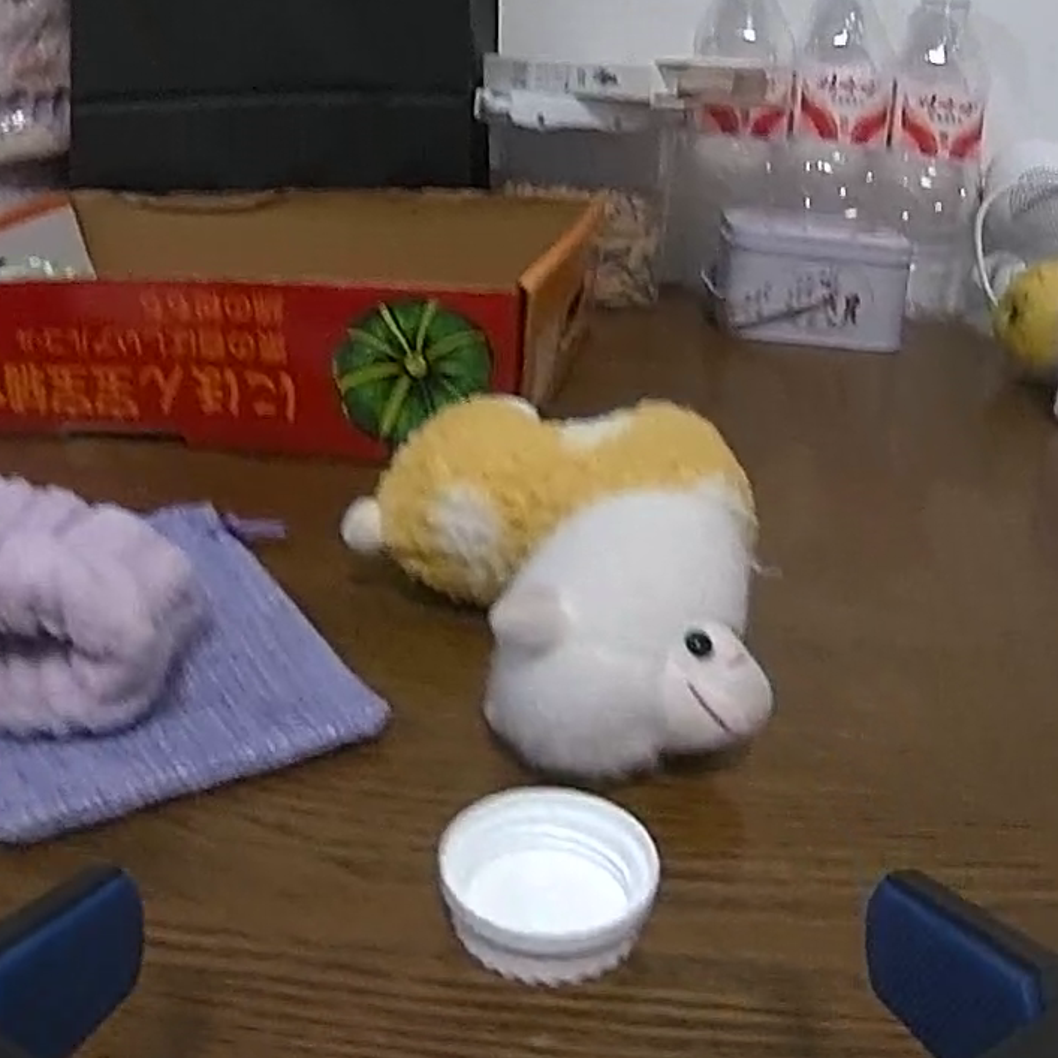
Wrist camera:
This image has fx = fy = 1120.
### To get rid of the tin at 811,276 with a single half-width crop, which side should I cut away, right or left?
right

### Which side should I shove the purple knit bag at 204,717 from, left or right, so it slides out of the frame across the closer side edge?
right

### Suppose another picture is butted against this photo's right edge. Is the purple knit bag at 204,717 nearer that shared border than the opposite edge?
no

